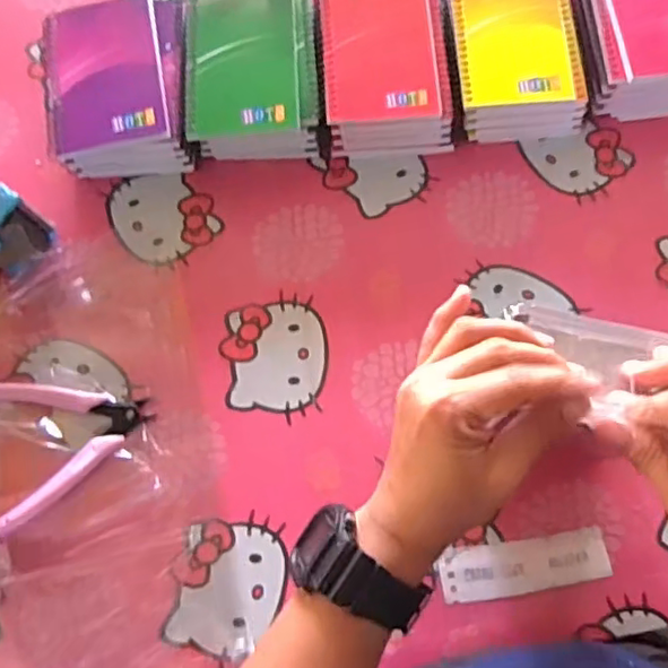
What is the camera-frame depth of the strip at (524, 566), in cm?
44.2
